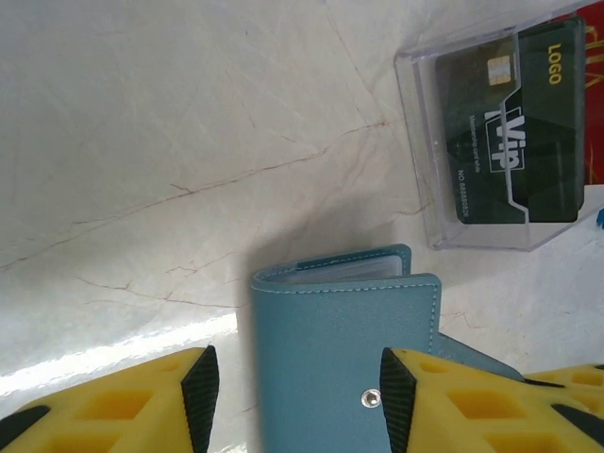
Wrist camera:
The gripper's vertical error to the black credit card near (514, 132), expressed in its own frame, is 1.5 inches up.
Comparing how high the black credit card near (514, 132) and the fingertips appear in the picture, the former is higher.
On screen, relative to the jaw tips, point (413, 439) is lower.
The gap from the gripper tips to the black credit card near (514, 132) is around 5.8 inches.
